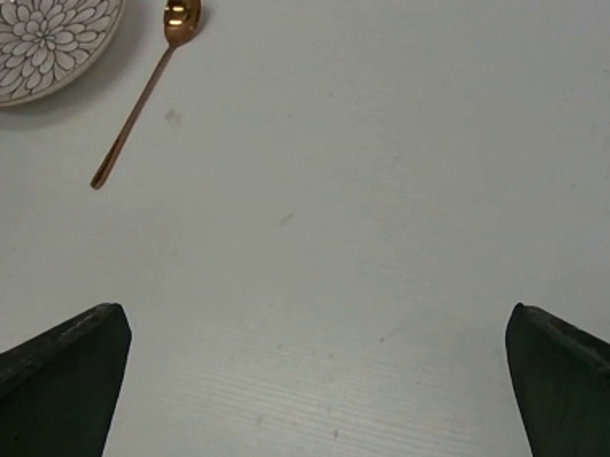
Operator: How far away does point <583, 82> sit from the point where this was shot? A rough figure will do. Tell me briefly.
Robot: Maybe 47cm.
Operator: How far does point <535, 213> sit from point <192, 50>? A rough figure will do. Tell me briefly.
Robot: 34cm
Operator: depth of point <201, 422>
A rough figure will do. Tell me briefly.
Robot: Looks like 42cm.
Operator: Is the distance from the camera to point <469, 200> greater than the distance to point <192, 50>? True or false?
Robot: False
Operator: From where this photo was taken, how far away is point <448, 367>? A rough figure will do. Answer in a sentence.
Robot: That's 40cm.
Operator: Report the depth value at point <535, 213>. A rough figure will do. Tell me briefly.
Robot: About 43cm.
Operator: What's the range from the camera to point <477, 160>? A rough figure will do. Answer in a sentence.
Robot: That's 46cm.
